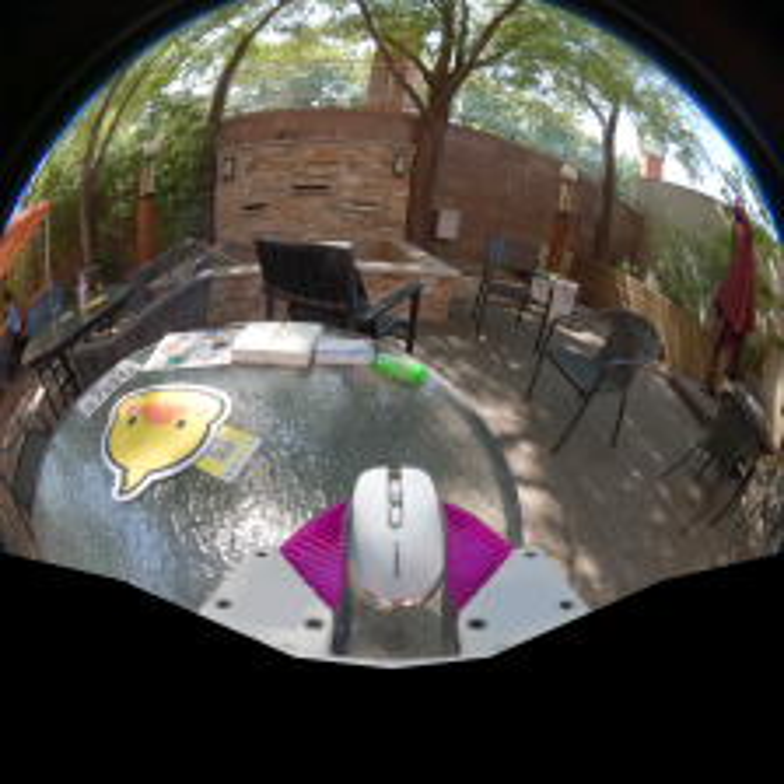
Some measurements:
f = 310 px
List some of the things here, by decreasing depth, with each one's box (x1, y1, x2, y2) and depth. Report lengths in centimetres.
black chair: [472, 234, 546, 340]; 242.6 cm
black chair: [126, 238, 210, 318]; 188.2 cm
black chair: [525, 308, 662, 455]; 132.2 cm
black chair: [256, 238, 420, 354]; 99.0 cm
green bottle: [371, 354, 427, 382]; 52.5 cm
white box: [262, 322, 322, 368]; 52.3 cm
white box: [231, 322, 284, 364]; 50.2 cm
yellow card: [196, 427, 259, 483]; 34.0 cm
yellow chick hand fan: [102, 385, 231, 500]; 33.9 cm

